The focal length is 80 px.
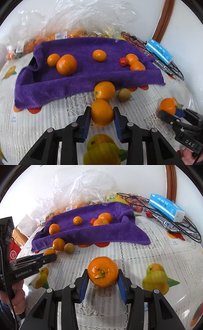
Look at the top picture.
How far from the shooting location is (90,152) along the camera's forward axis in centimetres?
7.9

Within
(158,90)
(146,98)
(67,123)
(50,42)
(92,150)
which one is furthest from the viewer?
(50,42)

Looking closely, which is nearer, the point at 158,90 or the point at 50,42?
the point at 158,90

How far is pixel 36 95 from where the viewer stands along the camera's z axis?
0.095 m

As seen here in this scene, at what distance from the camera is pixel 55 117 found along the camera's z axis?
105mm

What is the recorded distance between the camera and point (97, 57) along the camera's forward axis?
0.198m

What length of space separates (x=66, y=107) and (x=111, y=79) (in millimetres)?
88

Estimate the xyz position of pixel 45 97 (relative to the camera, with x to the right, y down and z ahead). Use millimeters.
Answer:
(-89, 22, 107)

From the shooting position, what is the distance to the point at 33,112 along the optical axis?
0.321 feet

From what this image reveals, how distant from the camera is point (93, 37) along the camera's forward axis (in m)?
0.268

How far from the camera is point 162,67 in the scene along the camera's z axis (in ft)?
0.947

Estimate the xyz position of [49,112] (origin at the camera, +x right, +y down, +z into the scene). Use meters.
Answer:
(-0.084, 0.047, 0.107)

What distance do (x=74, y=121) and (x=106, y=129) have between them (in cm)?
5.0

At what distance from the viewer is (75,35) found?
0.931 ft

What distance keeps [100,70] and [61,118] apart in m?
0.131

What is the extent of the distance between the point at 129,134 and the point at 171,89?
0.264 metres

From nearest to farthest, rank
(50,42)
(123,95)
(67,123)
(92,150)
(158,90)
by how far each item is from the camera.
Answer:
(92,150) < (67,123) < (123,95) < (158,90) < (50,42)

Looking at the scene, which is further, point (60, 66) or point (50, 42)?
point (50, 42)

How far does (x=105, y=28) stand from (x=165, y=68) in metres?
0.305

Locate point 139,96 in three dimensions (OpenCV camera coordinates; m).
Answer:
(0.083, 0.030, 0.163)

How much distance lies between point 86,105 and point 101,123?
0.047 meters

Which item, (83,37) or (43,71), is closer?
(43,71)

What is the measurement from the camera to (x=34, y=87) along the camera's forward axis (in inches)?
3.64
